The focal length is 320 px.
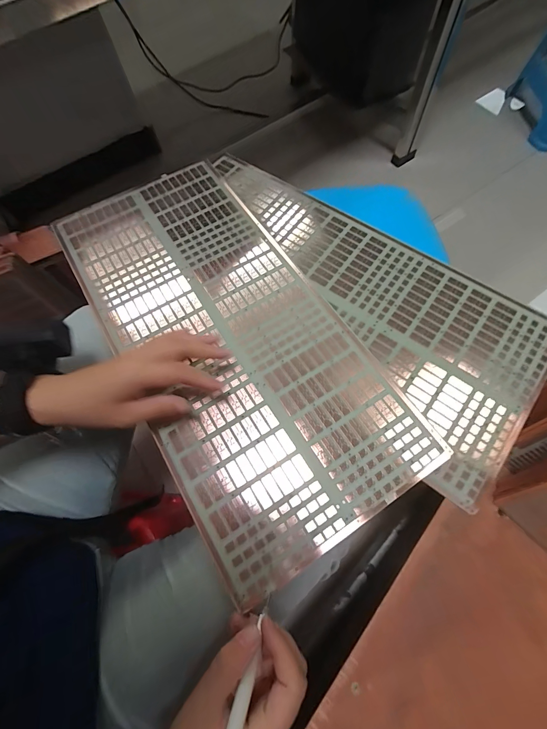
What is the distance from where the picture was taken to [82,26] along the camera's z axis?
624 millimetres

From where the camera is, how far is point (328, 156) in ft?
3.460

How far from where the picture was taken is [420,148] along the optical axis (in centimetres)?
108.2

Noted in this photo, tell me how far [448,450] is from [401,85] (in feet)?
3.807

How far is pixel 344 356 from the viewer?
354mm

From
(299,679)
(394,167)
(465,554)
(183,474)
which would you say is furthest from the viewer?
(394,167)

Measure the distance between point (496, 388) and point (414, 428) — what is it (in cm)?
10.7

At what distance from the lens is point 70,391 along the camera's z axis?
0.889ft

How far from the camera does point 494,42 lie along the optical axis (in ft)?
3.998

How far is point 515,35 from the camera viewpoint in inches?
48.56

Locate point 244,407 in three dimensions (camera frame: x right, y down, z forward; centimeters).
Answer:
(-3.1, 4.5, 33.4)

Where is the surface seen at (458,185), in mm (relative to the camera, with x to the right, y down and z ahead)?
(620, -599, 1060)

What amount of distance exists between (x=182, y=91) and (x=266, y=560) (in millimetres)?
1358

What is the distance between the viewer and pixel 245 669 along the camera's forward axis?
0.223 m

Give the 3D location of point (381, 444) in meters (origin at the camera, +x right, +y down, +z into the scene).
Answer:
(0.107, 0.080, 0.315)

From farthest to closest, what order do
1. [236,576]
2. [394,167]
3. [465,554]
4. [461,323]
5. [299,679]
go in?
[394,167] → [465,554] → [461,323] → [236,576] → [299,679]

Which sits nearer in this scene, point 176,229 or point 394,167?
point 176,229

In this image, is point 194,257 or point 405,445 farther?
point 194,257

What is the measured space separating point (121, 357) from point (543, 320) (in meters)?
0.457

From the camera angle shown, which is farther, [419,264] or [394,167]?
[394,167]

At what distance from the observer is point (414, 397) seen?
1.121ft

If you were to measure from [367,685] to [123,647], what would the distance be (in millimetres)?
254

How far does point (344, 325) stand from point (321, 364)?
0.194ft
